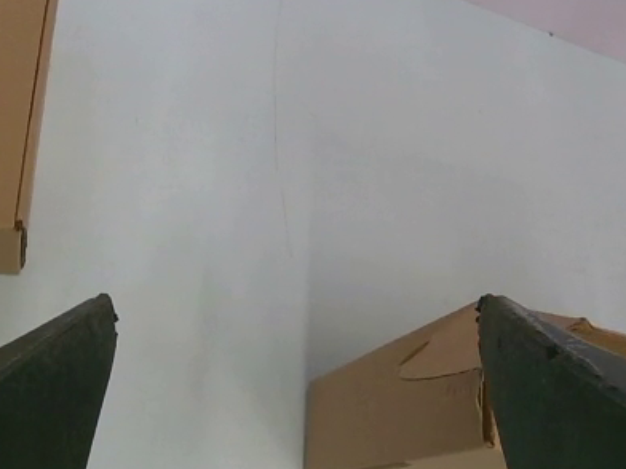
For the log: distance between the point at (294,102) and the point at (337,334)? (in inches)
7.9 inches
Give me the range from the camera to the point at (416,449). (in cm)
27.9 centimeters
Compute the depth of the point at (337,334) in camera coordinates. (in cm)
44.0 centimeters
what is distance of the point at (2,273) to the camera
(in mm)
365 millimeters
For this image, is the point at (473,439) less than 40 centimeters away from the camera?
yes
